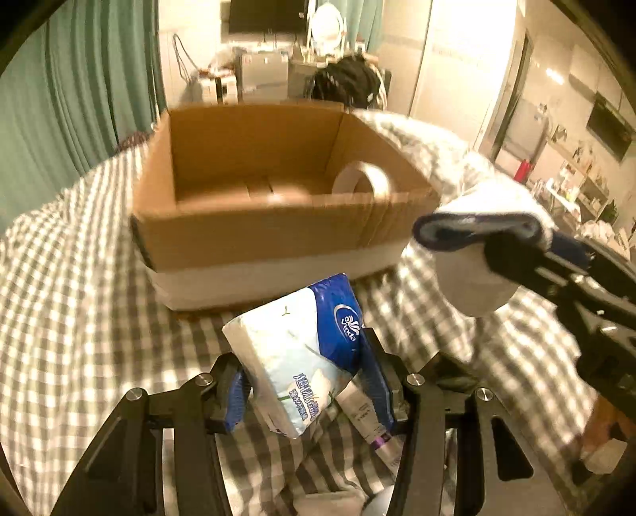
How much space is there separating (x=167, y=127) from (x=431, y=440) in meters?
0.29

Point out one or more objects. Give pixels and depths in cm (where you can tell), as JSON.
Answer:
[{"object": "checked bed", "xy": [80, 318]}, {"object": "tube", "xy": [366, 413], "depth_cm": 14.7}, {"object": "tissue pack", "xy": [296, 353], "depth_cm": 9.2}, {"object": "cardboard box", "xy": [254, 234], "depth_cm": 12.5}]

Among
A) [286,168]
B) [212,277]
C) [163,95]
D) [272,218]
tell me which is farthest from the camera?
[163,95]

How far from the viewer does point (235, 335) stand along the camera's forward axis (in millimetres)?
92

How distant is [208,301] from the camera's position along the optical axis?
16.1 centimetres

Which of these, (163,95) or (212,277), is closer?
(212,277)

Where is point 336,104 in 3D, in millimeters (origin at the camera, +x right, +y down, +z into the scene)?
(156, -968, 1171)

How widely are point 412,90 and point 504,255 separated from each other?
2803 millimetres

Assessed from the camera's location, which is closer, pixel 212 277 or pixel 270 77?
pixel 212 277

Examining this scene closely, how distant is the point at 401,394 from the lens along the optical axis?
0.236 ft

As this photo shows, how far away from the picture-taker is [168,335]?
0.16 metres

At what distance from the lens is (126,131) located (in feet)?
4.58

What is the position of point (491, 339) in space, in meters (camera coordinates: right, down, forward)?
(0.153, 0.058, 0.157)

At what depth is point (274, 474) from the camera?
112 mm

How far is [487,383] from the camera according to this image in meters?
0.14

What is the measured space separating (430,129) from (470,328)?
44.0cm

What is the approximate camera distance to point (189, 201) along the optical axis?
0.848ft

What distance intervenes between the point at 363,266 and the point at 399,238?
0.04 m
